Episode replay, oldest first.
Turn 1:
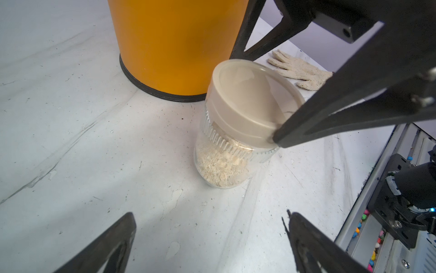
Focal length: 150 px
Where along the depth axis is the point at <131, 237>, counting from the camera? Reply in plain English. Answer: Around 3.7 in.
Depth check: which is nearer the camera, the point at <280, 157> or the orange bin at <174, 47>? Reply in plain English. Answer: Looks like the orange bin at <174, 47>.
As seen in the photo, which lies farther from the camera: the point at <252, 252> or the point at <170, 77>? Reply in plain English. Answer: The point at <170, 77> is farther.
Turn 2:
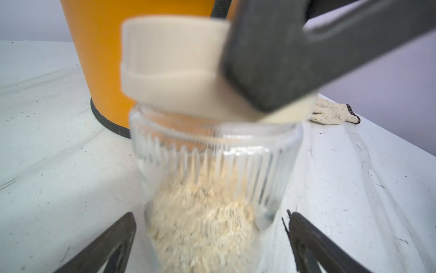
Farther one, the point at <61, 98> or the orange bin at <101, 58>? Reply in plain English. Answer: the point at <61, 98>
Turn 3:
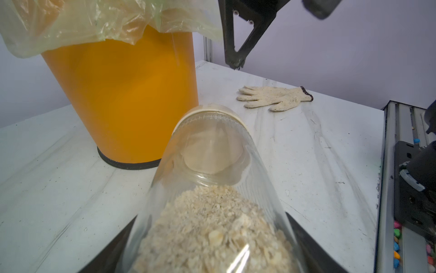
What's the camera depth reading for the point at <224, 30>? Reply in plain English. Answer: It's 6.1 in away.
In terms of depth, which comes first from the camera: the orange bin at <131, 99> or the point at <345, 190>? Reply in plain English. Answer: Pretty sure it's the orange bin at <131, 99>.
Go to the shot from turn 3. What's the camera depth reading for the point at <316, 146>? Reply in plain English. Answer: Looks like 12.7 in.
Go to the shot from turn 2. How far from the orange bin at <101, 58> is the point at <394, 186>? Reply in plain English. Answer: roughly 17.5 in
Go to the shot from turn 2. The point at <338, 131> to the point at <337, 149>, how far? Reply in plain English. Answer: Around 3.0 in, point to point.
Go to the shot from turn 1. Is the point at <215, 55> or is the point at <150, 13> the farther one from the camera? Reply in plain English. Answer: The point at <215, 55> is the more distant one.
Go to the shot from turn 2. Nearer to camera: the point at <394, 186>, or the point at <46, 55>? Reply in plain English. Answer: The point at <394, 186> is nearer.
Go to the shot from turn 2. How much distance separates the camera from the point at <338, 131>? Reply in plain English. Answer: 13.3 in, roughly.
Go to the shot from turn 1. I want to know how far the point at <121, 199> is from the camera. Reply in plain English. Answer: About 7.2 in from the camera.
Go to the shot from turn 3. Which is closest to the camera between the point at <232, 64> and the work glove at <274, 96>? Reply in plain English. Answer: Pretty sure it's the point at <232, 64>.
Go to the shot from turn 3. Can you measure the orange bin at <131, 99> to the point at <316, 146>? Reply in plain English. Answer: Straight line: 13.9 in.
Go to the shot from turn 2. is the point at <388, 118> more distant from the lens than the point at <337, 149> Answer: Yes.
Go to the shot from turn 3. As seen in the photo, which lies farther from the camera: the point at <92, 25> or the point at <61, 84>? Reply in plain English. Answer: Farther: the point at <61, 84>
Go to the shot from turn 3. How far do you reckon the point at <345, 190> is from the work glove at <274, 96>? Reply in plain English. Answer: The distance is about 11.5 in.
